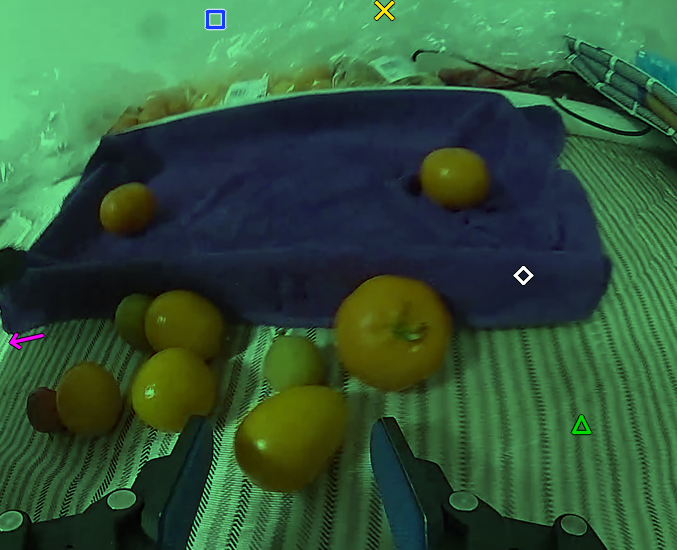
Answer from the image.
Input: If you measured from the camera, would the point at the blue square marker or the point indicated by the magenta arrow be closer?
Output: point indicated by the magenta arrow
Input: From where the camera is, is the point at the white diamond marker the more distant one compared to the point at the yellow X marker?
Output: no
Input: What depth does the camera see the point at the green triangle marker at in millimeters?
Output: 123
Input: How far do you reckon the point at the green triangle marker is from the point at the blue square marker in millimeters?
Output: 533
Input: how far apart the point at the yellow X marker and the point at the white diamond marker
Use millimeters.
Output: 369
